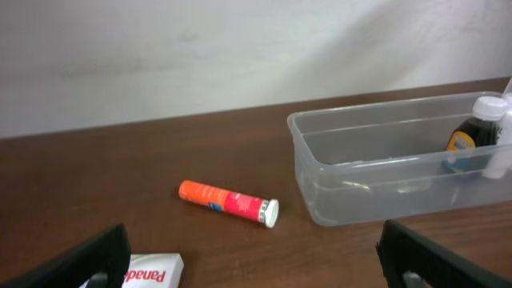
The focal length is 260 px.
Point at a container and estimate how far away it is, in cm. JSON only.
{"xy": [372, 176], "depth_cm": 26.6}
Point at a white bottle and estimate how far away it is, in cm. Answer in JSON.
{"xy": [500, 162], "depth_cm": 27.9}
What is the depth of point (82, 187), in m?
0.419
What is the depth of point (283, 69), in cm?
60.8
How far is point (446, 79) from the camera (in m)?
0.682
